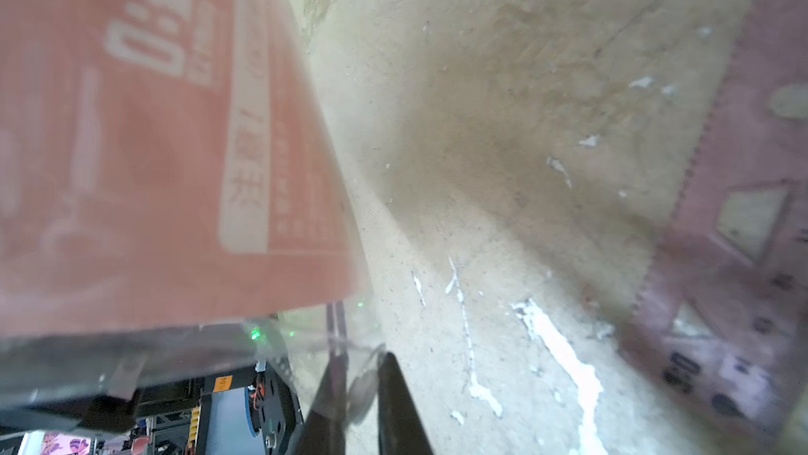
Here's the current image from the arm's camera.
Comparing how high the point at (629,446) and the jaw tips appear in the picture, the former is lower.
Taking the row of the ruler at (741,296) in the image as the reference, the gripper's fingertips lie below it.
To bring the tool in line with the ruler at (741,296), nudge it right.
